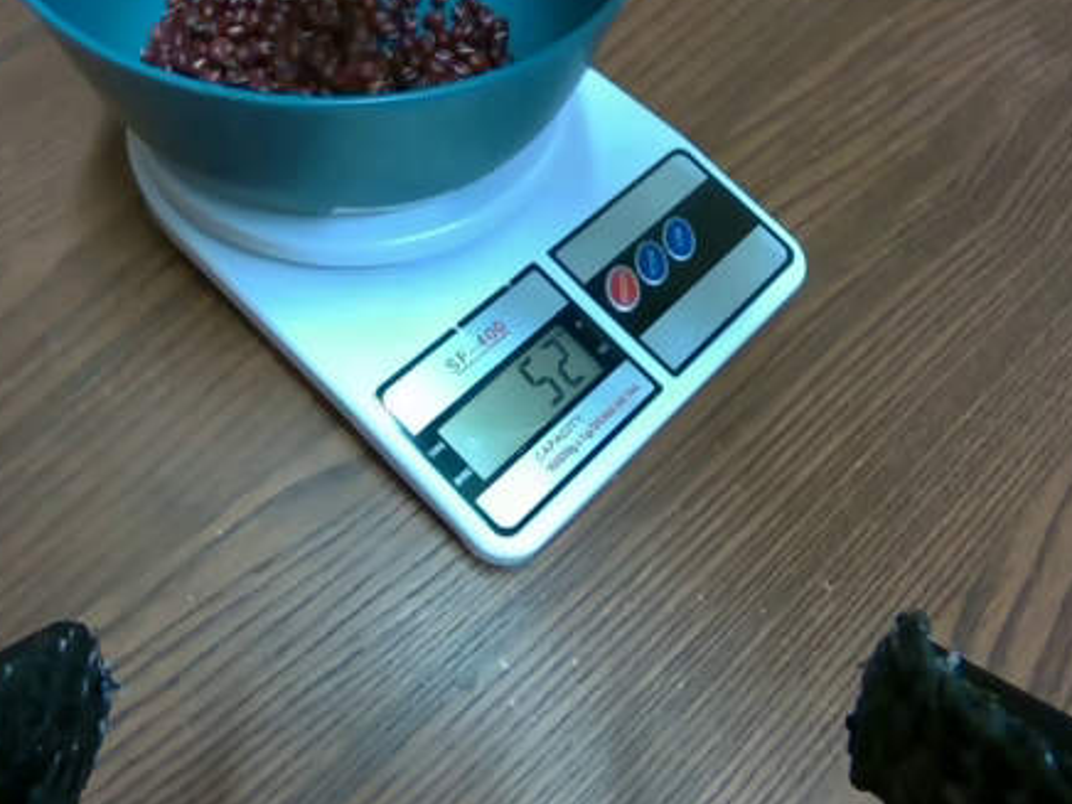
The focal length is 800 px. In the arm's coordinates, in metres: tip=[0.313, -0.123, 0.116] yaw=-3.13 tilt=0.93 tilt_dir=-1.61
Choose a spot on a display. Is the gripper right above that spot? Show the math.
Display: at (551, 387)
Spot straight below the gripper: (459, 739)
Gap right in the picture ≈ 0.024 m
Gap up in the picture ≈ 0.094 m
Picture right, in the arm's axes = (cos(yaw), sin(yaw)) = (cos(-3.13), sin(-3.13)) = (-1.000, -0.012)
Picture up, in the arm's axes = (-sin(yaw), cos(yaw)) = (0.012, -1.000)
Move = gap right * picture right + gap up * picture up = 0.024 * (-1.000, -0.012) + 0.094 * (0.012, -1.000) = (-0.023, -0.094) m
Goal = tip + move = (0.313, -0.123) + (-0.023, -0.094) = (0.290, -0.217) m
Distance to move = sqrt((-0.023)^2 + (-0.094)^2) = 0.097 m
Lined up (within 0.02 m)? 0.097 >= 0.02, so no
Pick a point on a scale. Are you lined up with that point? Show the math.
Scale: at (362, 313)
Spot straight below the gripper: (459, 739)
Gap right in the picture ≈ -0.032 m
Gap up in the picture ≈ 0.112 m
Picture right, in the arm's axes = (cos(yaw), sin(yaw)) = (cos(-3.13), sin(-3.13)) = (-1.000, -0.012)
Picture up, in the arm's axes = (-sin(yaw), cos(yaw)) = (0.012, -1.000)
Move = gap right * picture right + gap up * picture up = -0.032 * (-1.000, -0.012) + 0.112 * (0.012, -1.000) = (0.033, -0.112) m
Goal = tip + move = (0.313, -0.123) + (0.033, -0.112) = (0.346, -0.235) m
Distance to move = sqrt(0.033^2 + (-0.112)^2) = 0.117 m
Lined up (within 0.02 m)? 0.117 >= 0.02, so no
